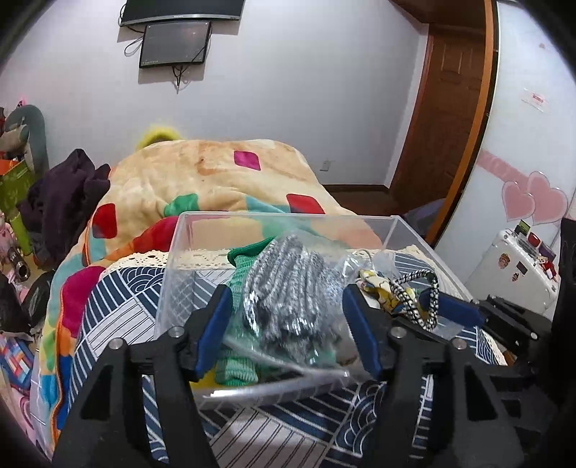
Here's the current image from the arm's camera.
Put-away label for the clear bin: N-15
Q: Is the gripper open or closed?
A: It's open.
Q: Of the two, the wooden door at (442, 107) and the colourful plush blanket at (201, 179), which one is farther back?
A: the wooden door
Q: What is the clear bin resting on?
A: It's resting on a dark and white striped cloth.
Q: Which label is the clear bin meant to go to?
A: The clear bin should go to N-15.
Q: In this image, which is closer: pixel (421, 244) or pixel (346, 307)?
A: pixel (346, 307)
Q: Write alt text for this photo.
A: A robot gripper reaches over a clear plastic bin of bagged items in a bedroom.
